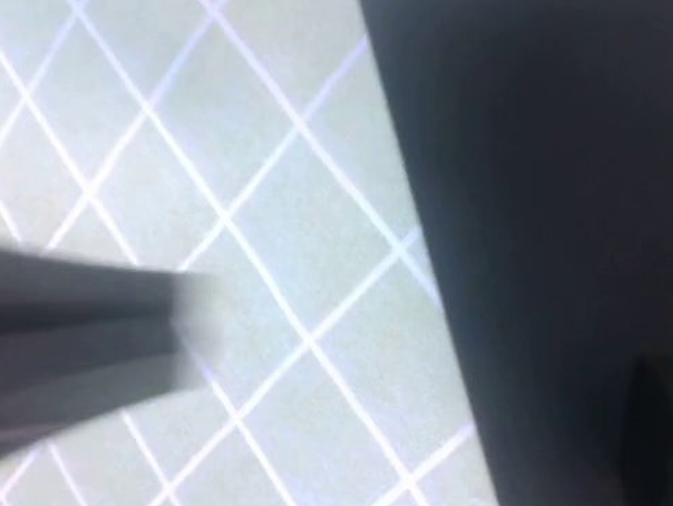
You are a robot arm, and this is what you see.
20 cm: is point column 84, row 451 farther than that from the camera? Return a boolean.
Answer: True
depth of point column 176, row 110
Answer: 26.8 cm, roughly.
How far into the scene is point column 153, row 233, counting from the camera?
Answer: The depth is 27.4 cm.
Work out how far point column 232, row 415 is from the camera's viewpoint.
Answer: 25.7 cm, roughly.
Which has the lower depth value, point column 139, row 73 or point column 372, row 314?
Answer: Point column 372, row 314, by the look of it.
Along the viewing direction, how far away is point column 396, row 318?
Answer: 22.5 cm, roughly.
